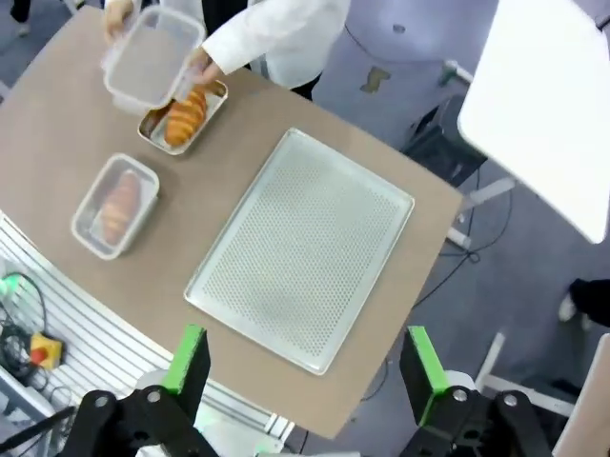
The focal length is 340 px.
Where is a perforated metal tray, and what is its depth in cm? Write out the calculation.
Position in the image: (287, 276)
Endpoints: (250, 338), (354, 163)
Size in pixels = sqrt((354 - 250)**2 + (338 - 163)**2) = 204 px
Actual size ~ 40.9 cm
Distance from the camera = focal length * actual size / size in pixels = 340 * 40.9 / 204 = 68.2 cm
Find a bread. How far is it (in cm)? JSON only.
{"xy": [187, 114], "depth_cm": 64.4}
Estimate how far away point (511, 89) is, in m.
0.80
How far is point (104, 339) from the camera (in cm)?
72.3
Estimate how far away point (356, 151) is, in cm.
71.1
